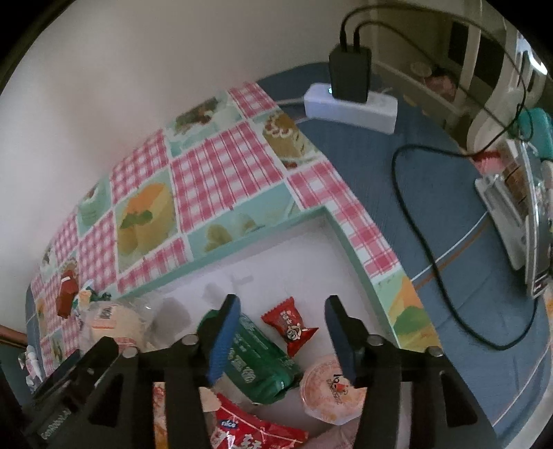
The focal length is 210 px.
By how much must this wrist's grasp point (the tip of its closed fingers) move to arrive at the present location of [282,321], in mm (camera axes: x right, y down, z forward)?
(1, 21, 20)

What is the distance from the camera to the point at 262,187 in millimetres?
209

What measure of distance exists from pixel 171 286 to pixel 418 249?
22.8 centimetres

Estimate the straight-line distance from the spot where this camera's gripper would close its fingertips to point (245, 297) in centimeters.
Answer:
5.4

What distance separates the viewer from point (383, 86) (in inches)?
9.51

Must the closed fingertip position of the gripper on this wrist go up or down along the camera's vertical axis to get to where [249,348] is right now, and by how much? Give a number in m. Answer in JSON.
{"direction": "down", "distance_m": 0.028}

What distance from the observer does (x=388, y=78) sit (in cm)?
25.5

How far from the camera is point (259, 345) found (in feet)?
0.40

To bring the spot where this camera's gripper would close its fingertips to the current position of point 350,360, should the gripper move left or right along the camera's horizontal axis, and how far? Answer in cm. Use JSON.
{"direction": "right", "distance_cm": 2.6}

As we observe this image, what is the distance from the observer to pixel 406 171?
0.18m

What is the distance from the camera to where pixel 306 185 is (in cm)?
19.9

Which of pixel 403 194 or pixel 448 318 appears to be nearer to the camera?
pixel 448 318

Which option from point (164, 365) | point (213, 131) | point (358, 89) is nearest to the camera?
point (164, 365)

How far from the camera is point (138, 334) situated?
143mm

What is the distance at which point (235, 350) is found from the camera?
0.12 metres

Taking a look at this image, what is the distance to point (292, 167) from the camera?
0.691 feet

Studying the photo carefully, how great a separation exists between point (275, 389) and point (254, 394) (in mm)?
13

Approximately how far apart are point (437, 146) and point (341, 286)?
8.32 inches

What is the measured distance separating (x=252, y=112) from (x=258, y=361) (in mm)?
292

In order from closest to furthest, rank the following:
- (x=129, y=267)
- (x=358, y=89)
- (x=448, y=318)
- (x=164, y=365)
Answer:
1. (x=164, y=365)
2. (x=448, y=318)
3. (x=358, y=89)
4. (x=129, y=267)

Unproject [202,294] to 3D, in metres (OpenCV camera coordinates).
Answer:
(-0.071, 0.047, 0.181)

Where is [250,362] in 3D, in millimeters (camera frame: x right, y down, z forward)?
(-18, 71, 111)

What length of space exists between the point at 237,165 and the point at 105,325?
21.6cm

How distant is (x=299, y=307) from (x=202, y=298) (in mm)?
88

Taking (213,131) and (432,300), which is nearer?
(432,300)

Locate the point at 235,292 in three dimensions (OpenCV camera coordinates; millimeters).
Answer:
(-38, 42, 176)

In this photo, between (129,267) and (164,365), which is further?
(129,267)
